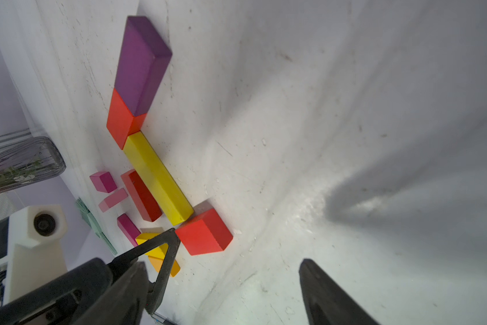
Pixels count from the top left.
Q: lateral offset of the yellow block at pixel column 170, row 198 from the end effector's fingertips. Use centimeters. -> 4.8 cm to the left
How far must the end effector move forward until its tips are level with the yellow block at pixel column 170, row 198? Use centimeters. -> Around 8.2 cm
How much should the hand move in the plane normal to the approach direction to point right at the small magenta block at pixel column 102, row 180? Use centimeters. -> 18.4 cm to the left; 7.1 cm down
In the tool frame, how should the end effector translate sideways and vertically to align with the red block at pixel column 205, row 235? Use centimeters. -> 1.5 cm to the left; 3.7 cm down
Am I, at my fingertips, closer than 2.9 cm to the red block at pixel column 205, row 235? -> No
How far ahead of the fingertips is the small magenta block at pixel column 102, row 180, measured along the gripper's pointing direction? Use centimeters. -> Around 19.0 cm
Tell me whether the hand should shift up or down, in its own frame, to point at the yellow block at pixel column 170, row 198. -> Down
